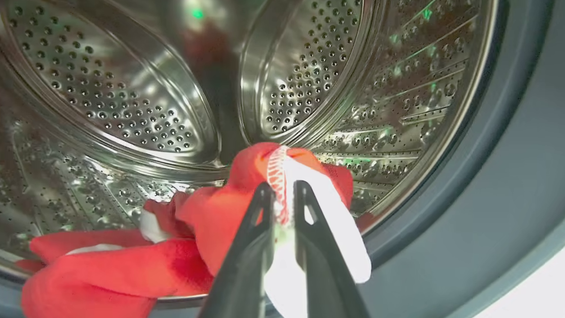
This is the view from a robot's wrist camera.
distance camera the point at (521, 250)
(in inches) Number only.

5.3

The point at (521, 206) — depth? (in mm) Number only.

134

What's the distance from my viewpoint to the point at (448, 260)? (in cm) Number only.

17.3

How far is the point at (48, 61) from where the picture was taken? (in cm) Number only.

28.6

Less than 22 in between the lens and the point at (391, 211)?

Yep

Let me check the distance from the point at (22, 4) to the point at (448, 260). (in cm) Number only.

42.0

